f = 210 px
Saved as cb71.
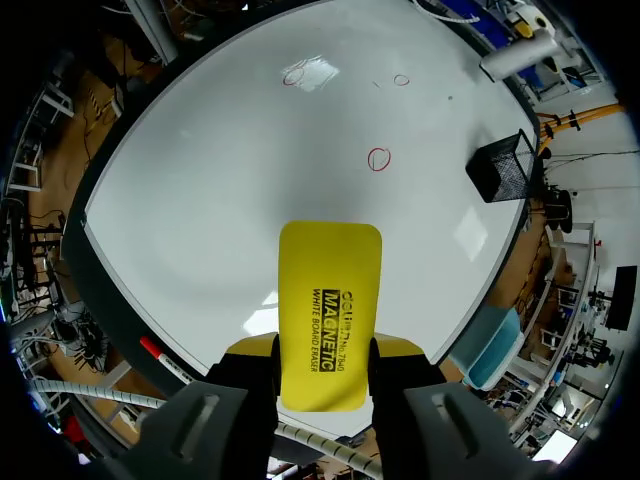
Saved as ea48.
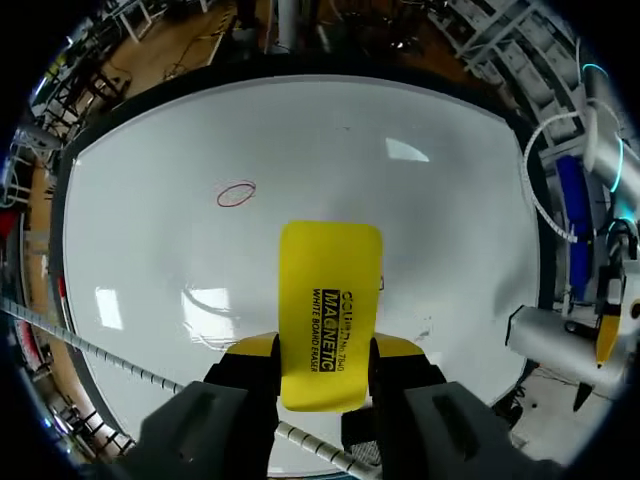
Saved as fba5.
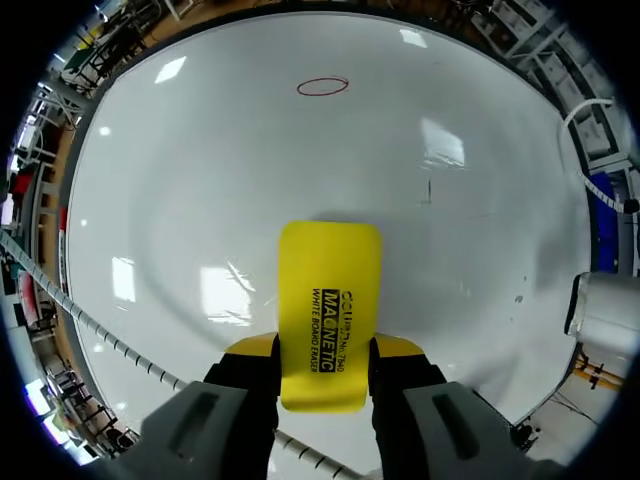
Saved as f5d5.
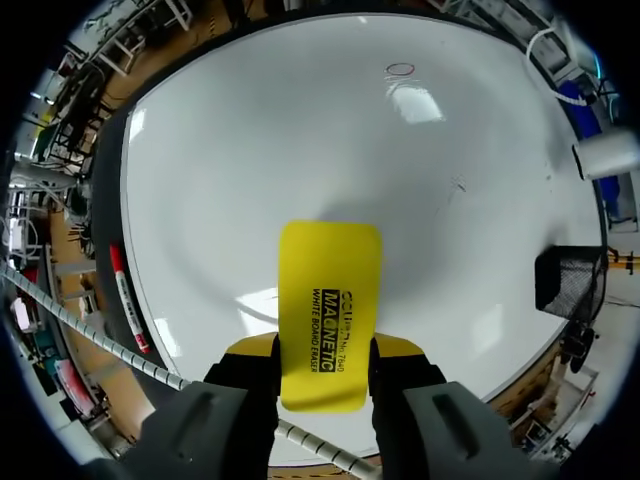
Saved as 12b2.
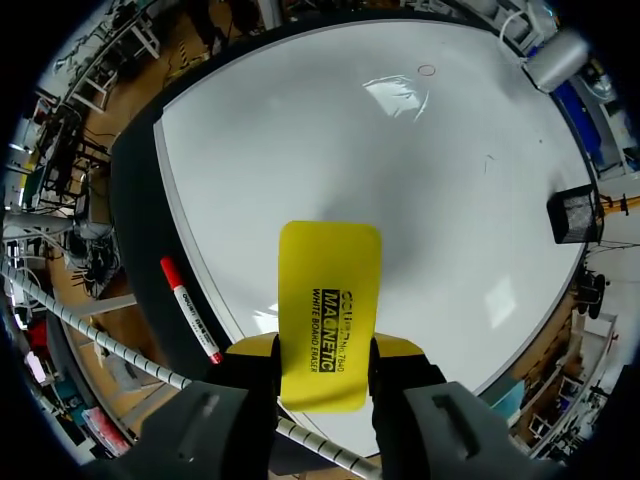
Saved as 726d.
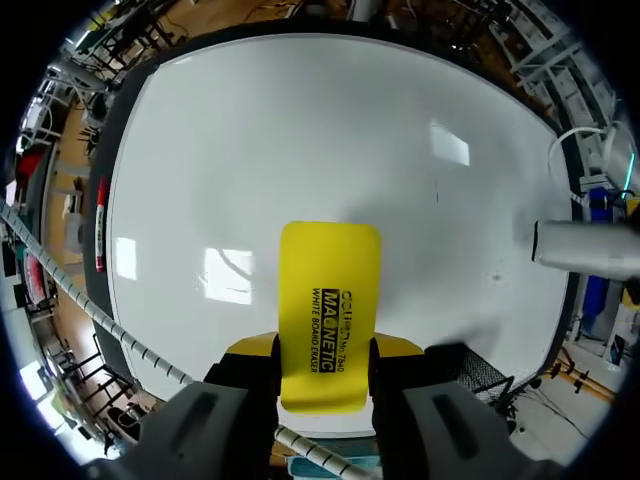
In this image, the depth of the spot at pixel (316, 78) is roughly 19 cm.
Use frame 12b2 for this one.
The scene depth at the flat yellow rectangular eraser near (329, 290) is 9 cm.
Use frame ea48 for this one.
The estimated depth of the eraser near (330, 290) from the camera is 9 cm.
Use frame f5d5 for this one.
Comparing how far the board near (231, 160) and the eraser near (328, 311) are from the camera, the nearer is the eraser.
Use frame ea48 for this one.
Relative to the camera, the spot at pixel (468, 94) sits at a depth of 24 cm.
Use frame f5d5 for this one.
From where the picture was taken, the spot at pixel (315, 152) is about 17 cm away.
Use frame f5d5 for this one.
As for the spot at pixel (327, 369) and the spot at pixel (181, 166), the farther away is the spot at pixel (181, 166).
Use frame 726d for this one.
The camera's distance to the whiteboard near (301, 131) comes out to 19 cm.
